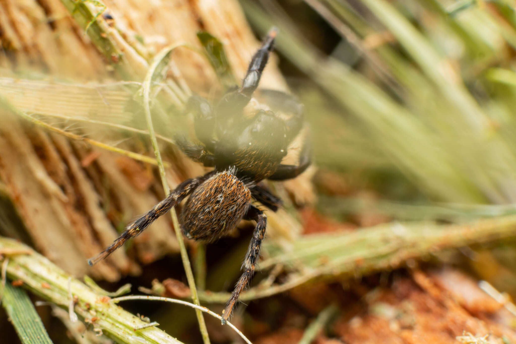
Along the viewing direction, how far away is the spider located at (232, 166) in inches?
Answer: Approximately 0.6 inches
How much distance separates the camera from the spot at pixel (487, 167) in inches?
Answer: Approximately 0.8 inches
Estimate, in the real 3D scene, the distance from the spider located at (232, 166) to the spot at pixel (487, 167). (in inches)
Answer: Approximately 0.5 inches
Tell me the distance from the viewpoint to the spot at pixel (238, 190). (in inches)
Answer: Approximately 0.6 inches
